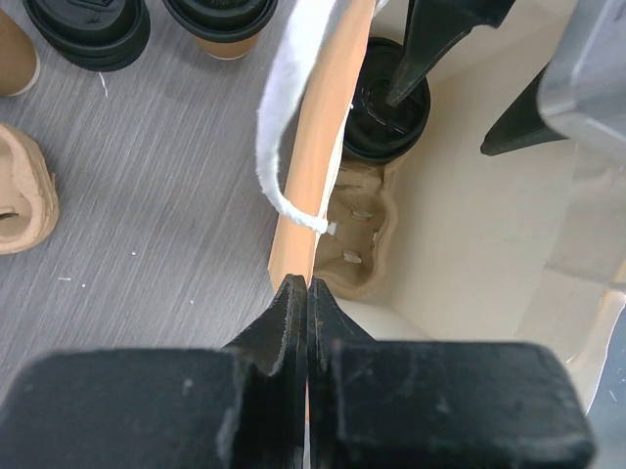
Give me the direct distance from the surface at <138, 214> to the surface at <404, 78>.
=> 28.8 cm
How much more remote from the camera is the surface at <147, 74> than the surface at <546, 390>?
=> 32.2 cm
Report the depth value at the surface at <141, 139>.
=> 36.0 cm
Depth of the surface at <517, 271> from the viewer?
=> 22.7 cm
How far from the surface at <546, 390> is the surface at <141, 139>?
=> 38.9 cm
